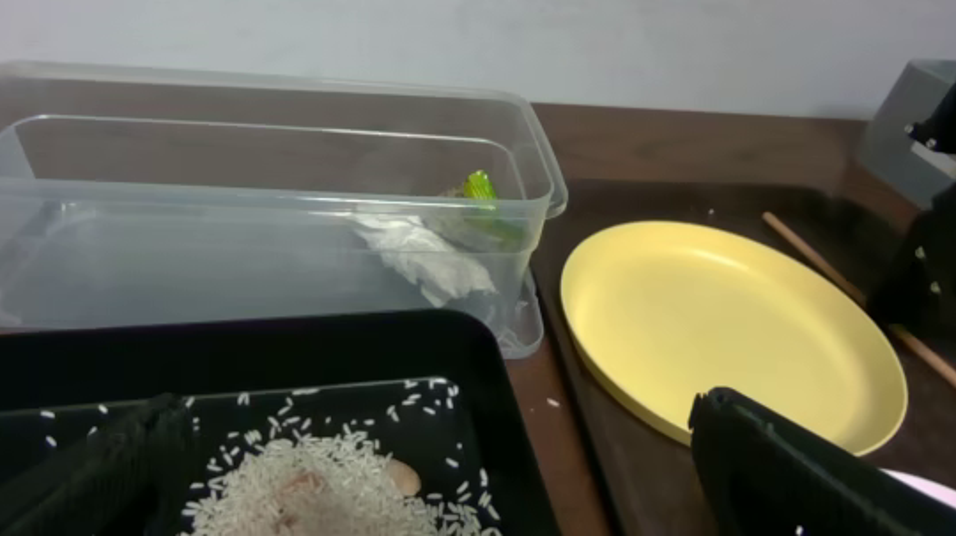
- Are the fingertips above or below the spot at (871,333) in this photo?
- In the photo, the fingertips are below the spot at (871,333).
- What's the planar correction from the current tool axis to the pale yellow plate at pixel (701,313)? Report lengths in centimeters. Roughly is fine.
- To center the pale yellow plate at pixel (701,313) on the tool axis, the gripper moves 16 centimeters right and 13 centimeters down.
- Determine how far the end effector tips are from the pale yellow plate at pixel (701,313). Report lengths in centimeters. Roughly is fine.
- The pale yellow plate at pixel (701,313) is 30 centimeters away.
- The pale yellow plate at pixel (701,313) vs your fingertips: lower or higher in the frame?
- In the frame, the pale yellow plate at pixel (701,313) appears higher than the fingertips.
